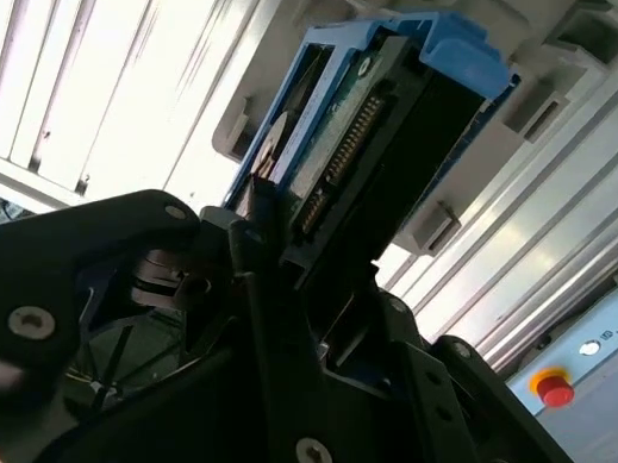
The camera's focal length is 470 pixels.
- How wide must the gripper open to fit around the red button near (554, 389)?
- I'd estimate 2.8 cm.
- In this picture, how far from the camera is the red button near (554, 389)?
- 42.5 cm, roughly.
